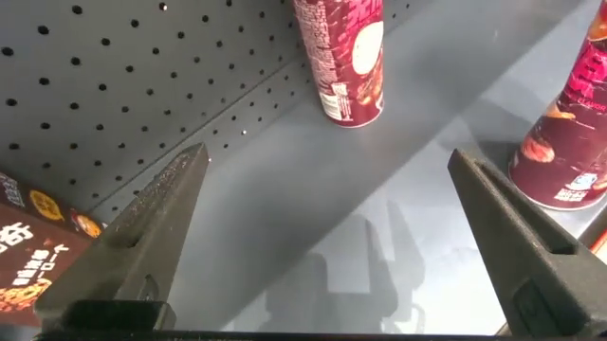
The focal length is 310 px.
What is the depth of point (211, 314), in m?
0.266
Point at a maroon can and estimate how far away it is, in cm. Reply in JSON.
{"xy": [340, 23], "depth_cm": 24.2}
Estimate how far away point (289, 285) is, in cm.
26.6
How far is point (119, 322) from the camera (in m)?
0.062
